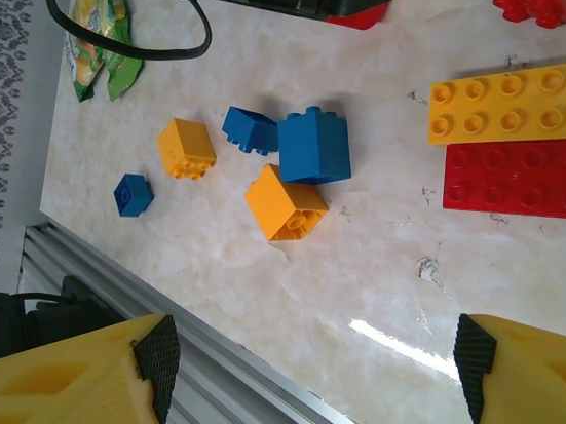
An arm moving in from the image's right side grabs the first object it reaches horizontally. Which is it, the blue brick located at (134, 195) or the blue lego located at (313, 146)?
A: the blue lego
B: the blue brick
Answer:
A
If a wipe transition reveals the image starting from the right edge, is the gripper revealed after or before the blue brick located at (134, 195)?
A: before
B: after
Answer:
A
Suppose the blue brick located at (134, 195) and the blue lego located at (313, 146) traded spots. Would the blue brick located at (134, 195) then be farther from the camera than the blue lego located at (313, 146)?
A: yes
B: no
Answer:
B
